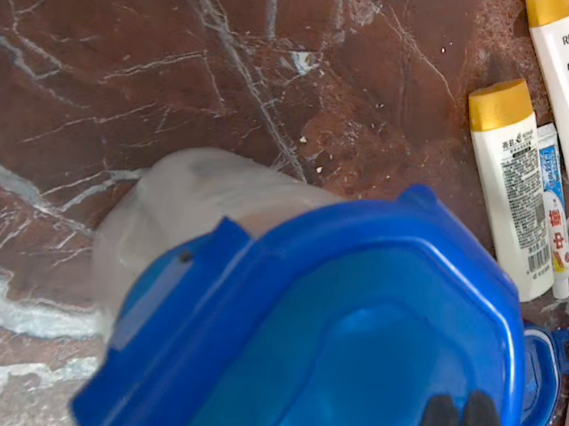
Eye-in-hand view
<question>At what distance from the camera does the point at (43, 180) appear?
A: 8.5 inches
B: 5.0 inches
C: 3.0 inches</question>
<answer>A</answer>
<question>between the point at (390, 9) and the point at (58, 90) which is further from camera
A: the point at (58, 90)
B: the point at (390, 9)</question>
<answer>B</answer>
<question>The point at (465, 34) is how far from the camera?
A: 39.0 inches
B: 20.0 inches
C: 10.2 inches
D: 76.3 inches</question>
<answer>C</answer>
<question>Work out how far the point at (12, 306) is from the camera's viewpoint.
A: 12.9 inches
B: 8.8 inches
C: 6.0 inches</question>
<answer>B</answer>
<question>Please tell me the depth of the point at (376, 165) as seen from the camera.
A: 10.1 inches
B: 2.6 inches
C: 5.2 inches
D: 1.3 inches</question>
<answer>A</answer>
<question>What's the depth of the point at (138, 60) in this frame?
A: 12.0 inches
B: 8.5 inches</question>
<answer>B</answer>
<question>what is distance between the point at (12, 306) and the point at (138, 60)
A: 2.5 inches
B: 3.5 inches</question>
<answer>B</answer>
